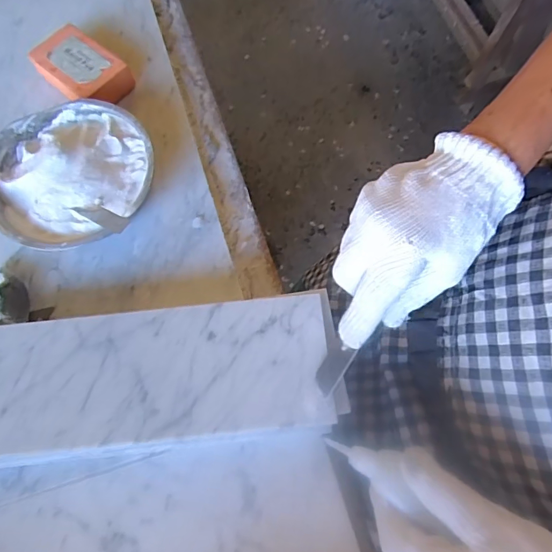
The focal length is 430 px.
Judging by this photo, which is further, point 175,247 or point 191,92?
point 191,92

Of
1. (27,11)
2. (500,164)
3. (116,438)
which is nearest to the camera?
(500,164)

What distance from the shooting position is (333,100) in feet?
4.784

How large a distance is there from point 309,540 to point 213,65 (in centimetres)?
146.7

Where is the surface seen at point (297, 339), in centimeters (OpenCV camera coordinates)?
(1.7, 5.0, 33.8)

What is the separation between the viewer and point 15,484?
0.336 metres

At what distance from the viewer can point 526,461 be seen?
291 millimetres

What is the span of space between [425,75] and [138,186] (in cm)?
141.7

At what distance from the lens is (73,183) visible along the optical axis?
362 mm

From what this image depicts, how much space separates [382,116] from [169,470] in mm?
1349

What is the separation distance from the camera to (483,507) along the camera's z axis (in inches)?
10.00

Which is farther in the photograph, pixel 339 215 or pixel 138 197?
pixel 339 215

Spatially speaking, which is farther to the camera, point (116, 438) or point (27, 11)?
point (27, 11)

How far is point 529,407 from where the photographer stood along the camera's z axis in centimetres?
28.4

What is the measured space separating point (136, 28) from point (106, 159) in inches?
8.49

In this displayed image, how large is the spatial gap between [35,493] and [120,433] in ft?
0.299

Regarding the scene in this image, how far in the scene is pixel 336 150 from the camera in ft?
4.589

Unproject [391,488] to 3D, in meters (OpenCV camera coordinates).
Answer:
(0.073, 0.136, 0.274)

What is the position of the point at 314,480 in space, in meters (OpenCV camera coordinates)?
(0.030, 0.158, 0.332)

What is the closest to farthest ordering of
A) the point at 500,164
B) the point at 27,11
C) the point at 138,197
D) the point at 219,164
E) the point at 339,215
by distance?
1. the point at 500,164
2. the point at 138,197
3. the point at 219,164
4. the point at 27,11
5. the point at 339,215

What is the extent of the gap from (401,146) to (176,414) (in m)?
1.337

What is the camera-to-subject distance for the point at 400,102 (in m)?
1.436

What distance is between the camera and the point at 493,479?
31.4 centimetres
